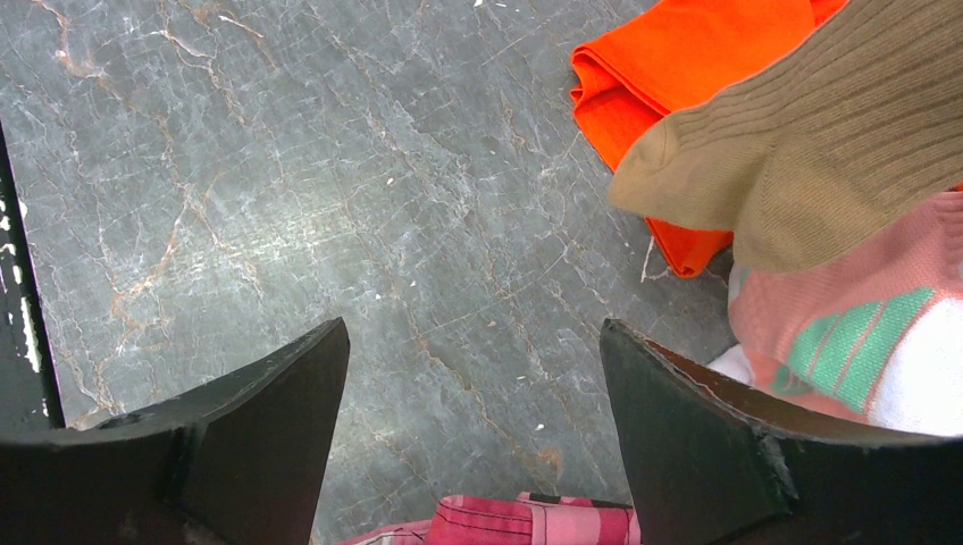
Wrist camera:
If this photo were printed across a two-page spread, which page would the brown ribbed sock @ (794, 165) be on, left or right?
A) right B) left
A)
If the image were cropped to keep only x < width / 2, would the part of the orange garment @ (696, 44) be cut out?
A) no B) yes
B)
